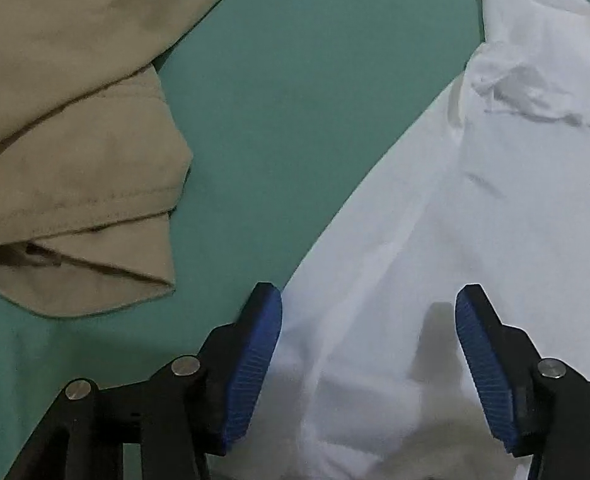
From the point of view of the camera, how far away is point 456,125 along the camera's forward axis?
0.504 ft

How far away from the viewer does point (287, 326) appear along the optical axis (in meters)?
0.131

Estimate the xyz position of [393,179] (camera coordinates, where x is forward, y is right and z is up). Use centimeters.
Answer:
(14.9, 3.8, 2.4)

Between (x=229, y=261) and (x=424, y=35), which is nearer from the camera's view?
(x=229, y=261)

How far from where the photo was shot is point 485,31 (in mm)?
196

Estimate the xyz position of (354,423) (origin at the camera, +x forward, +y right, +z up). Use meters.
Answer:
(0.119, 0.017, -0.061)

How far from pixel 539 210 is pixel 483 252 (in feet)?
0.136

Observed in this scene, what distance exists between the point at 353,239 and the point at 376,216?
0.041ft

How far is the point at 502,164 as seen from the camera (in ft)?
0.501

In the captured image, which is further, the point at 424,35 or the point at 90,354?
the point at 424,35

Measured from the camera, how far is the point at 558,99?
17.8 cm

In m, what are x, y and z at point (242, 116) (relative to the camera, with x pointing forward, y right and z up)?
(0.168, -0.025, 0.054)

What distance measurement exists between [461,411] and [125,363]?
0.118 metres

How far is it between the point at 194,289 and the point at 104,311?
0.036 m

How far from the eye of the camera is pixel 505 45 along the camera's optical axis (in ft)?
0.615

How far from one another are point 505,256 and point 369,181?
62 millimetres

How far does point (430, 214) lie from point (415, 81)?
89 mm

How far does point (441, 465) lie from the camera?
0.115 meters

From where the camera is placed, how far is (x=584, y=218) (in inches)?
5.98

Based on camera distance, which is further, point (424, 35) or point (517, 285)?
point (424, 35)

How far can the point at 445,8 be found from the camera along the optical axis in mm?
218
